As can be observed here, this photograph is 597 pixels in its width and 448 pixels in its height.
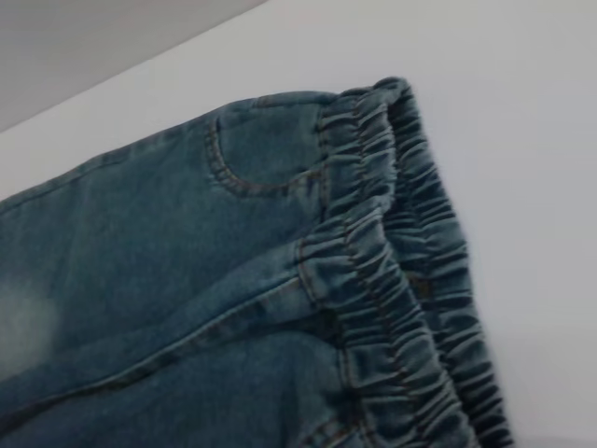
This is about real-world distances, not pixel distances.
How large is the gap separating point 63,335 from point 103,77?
0.759 feet

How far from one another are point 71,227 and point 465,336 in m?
0.279

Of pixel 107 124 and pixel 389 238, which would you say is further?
pixel 107 124

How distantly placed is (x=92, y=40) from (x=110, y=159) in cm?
10.1

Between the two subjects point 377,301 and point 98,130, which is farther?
point 98,130

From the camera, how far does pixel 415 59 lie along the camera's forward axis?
1.106ft

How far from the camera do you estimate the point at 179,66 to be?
443mm

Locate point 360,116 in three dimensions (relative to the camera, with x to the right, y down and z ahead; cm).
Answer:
(3.0, -6.1, 31.8)

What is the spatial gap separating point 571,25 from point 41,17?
0.355m

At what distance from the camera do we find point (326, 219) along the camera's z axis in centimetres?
29.7

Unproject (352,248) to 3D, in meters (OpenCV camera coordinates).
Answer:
(0.021, 0.011, 0.265)

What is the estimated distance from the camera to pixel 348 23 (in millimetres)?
379

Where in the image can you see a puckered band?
(392,281)

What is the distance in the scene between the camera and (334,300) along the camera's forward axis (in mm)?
261

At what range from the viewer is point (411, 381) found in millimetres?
234

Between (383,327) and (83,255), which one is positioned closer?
(383,327)

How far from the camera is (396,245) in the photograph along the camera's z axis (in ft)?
0.901

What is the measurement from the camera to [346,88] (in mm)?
353
